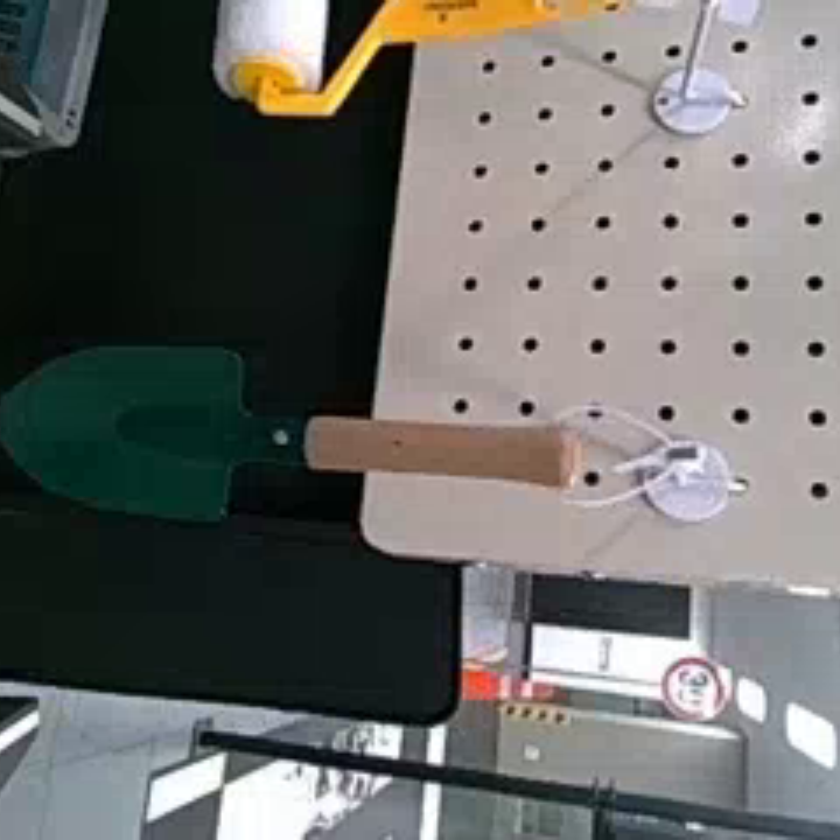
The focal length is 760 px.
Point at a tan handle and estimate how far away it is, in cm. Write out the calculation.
Location: (533, 456)
Endpoints: (309, 440), (578, 460)
Apparent size = √((578 - 309)² + (460 - 440)²) = 270 px
Physical size ≈ 8.7 cm
Depth = focal length · physical size / apparent size = 760 · 8.7 / 270 = 24.5 cm
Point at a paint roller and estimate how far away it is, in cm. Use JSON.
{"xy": [285, 75], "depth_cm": 29.2}
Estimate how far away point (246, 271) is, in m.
0.402
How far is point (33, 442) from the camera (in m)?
0.277
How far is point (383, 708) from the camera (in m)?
0.362
